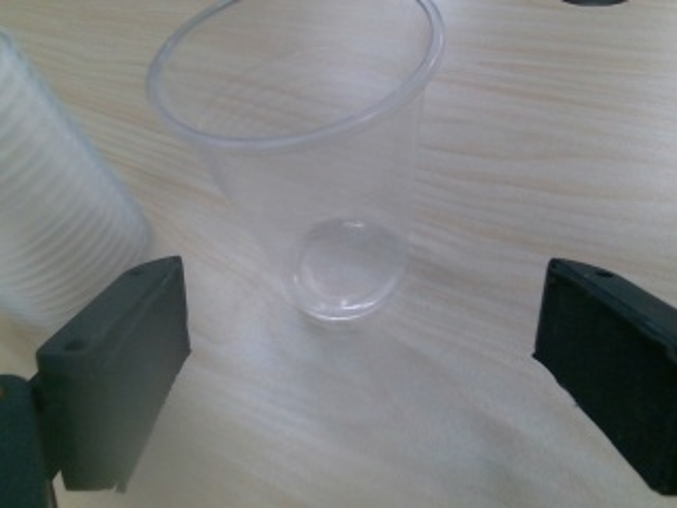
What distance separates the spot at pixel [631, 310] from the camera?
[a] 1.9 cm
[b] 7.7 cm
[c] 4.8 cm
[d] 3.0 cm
b
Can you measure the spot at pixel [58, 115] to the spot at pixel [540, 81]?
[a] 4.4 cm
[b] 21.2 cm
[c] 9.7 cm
b
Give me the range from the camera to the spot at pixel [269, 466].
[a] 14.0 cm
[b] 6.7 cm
a
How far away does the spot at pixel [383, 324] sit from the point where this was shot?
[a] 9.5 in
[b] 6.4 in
b
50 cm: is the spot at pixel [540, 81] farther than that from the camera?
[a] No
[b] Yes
a
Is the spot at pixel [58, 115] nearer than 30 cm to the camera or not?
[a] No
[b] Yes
b
